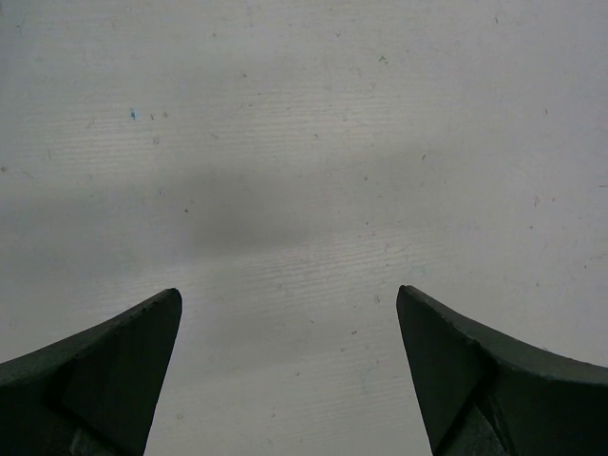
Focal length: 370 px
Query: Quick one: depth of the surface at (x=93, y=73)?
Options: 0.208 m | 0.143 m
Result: 0.208 m
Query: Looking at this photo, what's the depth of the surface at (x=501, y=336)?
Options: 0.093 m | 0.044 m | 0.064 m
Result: 0.093 m
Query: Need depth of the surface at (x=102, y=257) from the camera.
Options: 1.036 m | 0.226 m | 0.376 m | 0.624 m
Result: 0.226 m
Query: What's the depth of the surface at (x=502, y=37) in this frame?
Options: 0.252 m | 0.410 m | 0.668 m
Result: 0.252 m
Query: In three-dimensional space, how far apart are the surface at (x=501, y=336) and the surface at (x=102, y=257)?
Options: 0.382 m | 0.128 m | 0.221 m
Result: 0.221 m
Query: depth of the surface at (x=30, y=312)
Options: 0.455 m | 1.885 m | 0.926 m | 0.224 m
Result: 0.224 m
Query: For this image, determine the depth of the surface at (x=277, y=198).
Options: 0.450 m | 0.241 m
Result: 0.241 m
